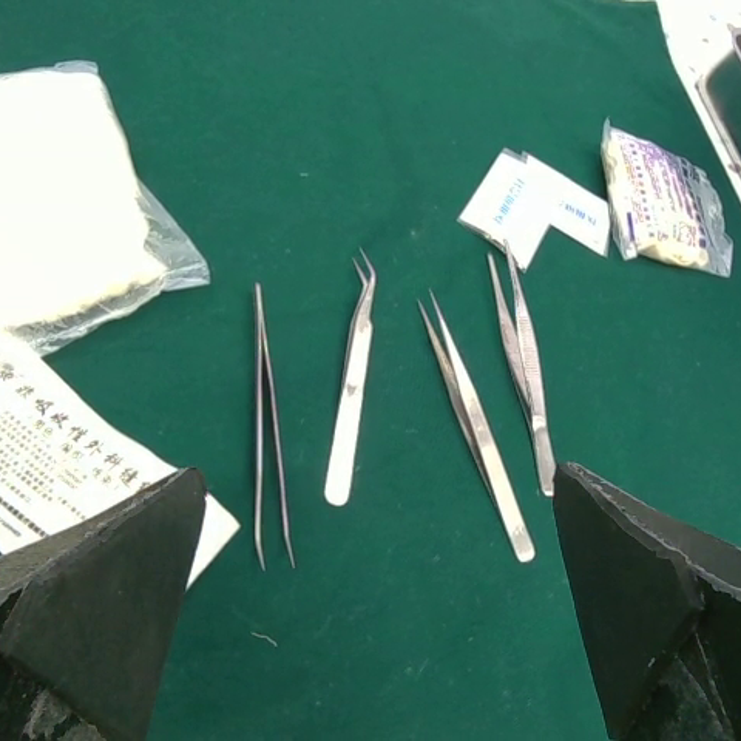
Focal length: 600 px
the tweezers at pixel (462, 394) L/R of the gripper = right
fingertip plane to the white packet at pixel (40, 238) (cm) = 10.4
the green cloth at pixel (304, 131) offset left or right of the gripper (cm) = 4.7 left
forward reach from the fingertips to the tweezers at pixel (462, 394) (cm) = 10.4
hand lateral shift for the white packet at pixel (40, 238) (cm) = 12.8 left
